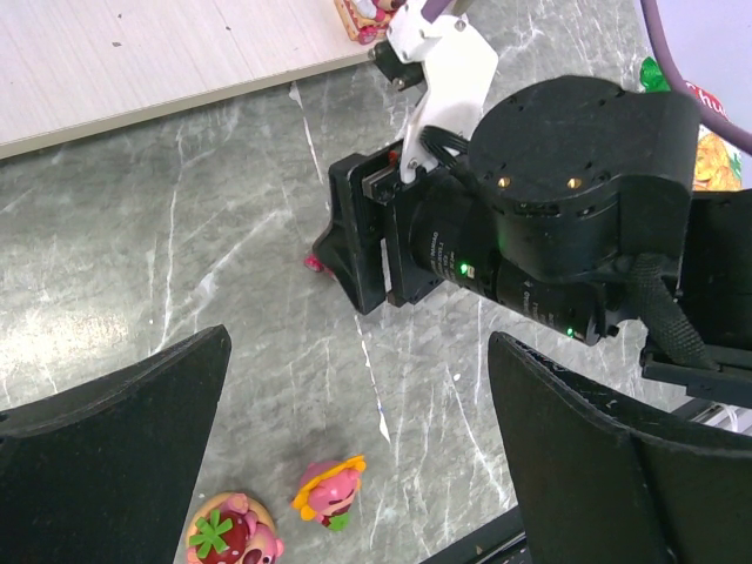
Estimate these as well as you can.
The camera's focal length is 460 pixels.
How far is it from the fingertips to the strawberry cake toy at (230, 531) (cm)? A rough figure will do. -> 20
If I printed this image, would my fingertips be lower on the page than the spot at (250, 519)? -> no
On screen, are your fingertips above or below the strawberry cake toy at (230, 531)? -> above
